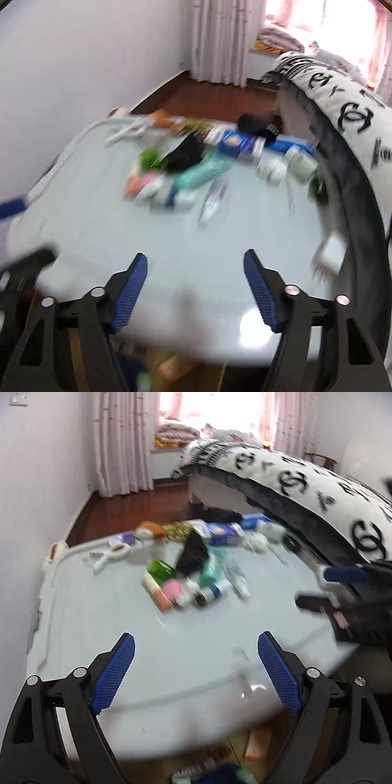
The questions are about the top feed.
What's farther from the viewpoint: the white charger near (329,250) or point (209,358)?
The white charger near (329,250) is the farther one.
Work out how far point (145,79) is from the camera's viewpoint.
Somewhere near 107.9 centimeters.
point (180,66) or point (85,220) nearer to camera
Point (85,220), by the look of it.
